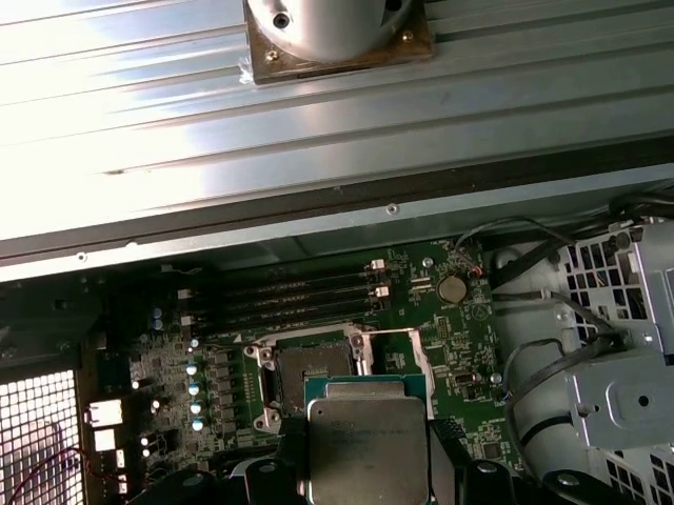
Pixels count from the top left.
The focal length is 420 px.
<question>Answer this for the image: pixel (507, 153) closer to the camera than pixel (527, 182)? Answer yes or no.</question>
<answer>no</answer>
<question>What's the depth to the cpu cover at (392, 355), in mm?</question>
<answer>Depth: 318 mm.</answer>
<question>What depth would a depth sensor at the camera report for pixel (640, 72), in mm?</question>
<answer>I'd say 334 mm.</answer>
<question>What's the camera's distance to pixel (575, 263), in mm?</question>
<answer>It's roughly 311 mm from the lens.</answer>
